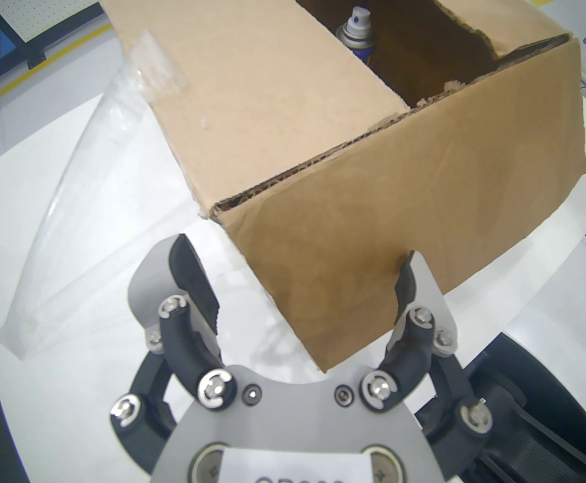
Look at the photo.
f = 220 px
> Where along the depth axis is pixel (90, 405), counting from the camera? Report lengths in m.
0.206 metres
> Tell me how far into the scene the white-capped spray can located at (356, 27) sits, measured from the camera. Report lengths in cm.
19.9 centimetres
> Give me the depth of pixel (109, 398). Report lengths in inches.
8.2 inches
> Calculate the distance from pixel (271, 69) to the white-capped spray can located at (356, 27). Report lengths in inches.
6.1 inches
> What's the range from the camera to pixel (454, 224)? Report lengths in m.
0.132 metres
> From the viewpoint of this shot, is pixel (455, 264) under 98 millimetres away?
no
